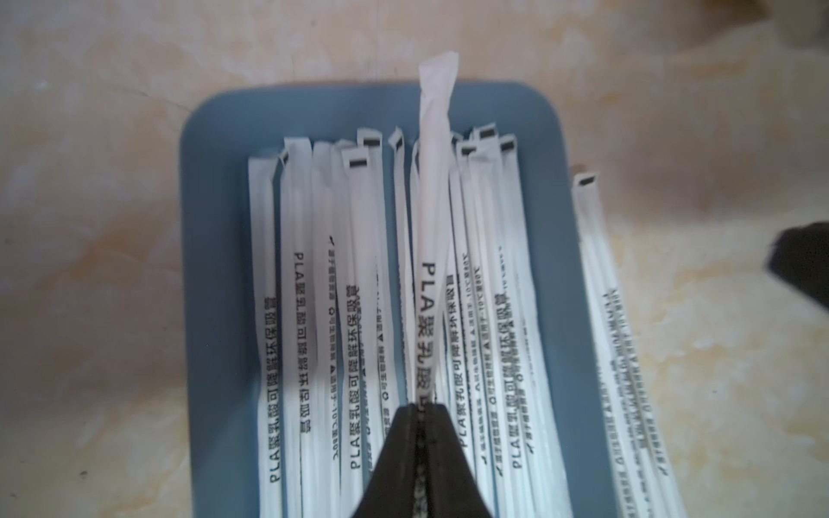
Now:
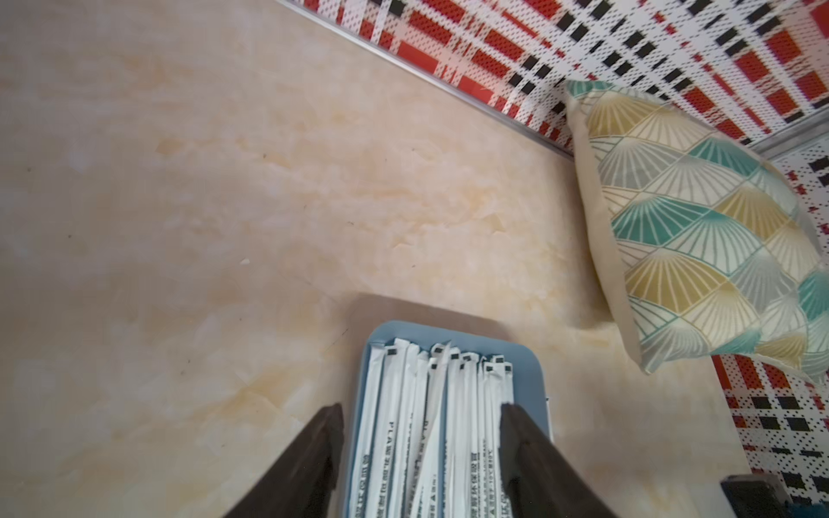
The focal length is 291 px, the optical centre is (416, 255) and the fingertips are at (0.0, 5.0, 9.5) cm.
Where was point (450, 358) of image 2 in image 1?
[392, 149]
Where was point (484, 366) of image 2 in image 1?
[457, 148]
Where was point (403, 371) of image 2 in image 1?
[309, 183]
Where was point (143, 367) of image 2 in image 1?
out of view
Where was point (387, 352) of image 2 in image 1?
[279, 162]
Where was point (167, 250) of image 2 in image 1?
out of view
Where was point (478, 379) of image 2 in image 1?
[448, 172]
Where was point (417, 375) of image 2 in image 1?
[333, 183]
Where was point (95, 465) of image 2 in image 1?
out of view
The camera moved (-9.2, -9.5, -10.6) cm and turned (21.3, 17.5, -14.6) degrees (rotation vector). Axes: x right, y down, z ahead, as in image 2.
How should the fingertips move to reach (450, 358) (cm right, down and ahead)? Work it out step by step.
Same point in image 1: (392, 149)
Lens distortion: small
With the camera's turn undone = (392, 149) rotated by (-21.3, -17.5, 14.6) degrees = (317, 244)
Disparity in x = 317 - 450 = -133 px
Pixels from centre = 317 - 416 = -99 px
Depth = (focal length * move right - pixels from centre * move ahead) / disparity = (291 * (-9.2) - (-99) * (-10.6)) / (-133) = (-2677.2 - 1049.4) / (-133) = -3726.6 / (-133) = 28.0 cm
Right of the camera ~ 3.3 cm
Down from the camera ~ 9.2 cm
Offset = (right, down, depth) - fingertips = (3.3, 9.2, 28.0) - (0.0, 5.0, 9.5) = (3.3, 4.2, 18.5) cm
Would closing now pinch that exact spot? no
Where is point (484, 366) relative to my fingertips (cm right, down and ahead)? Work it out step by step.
Same point in image 1: (457, 148)
Lens distortion: small
With the camera's turn undone = (457, 148) rotated by (-21.3, -17.5, 14.6) degrees = (378, 262)
Disparity in x = 378 - 484 = -106 px
Pixels from centre = 378 - 416 = -38 px
Depth = (focal length * move right - pixels from centre * move ahead) / disparity = (291 * (-9.2) - (-38) * (-10.6)) / (-106) = (-2677.2 - 402.8) / (-106) = -3080 / (-106) = 29.1 cm
Right of the camera ~ 6.7 cm
Down from the camera ~ 10.3 cm
Offset = (right, down, depth) - fingertips = (6.7, 10.3, 29.1) - (0.0, 5.0, 9.5) = (6.7, 5.3, 19.6) cm
Would closing now pinch that exact spot? no
